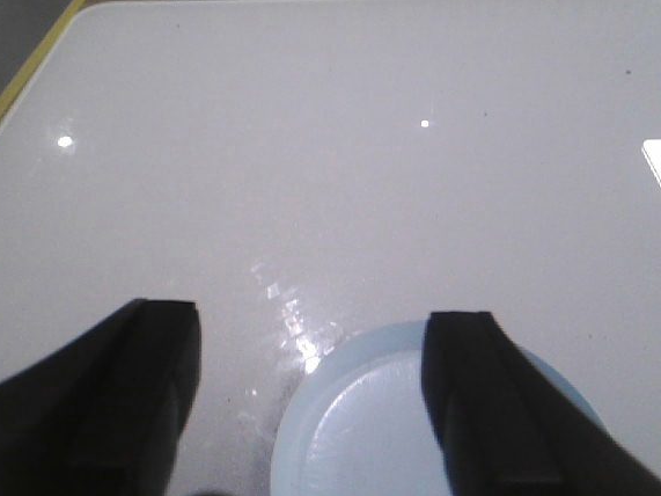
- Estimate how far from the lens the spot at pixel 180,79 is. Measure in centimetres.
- It's roughly 59.7 centimetres from the lens.
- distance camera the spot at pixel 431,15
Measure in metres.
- The camera is 0.663 metres from the spot at pixel 431,15.
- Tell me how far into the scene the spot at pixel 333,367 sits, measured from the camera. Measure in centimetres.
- It's about 36.9 centimetres away.
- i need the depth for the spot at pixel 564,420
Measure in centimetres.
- About 8.5 centimetres.
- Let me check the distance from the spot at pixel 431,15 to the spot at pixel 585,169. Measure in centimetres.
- 29.3 centimetres
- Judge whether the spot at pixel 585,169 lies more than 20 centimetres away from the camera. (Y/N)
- Y.
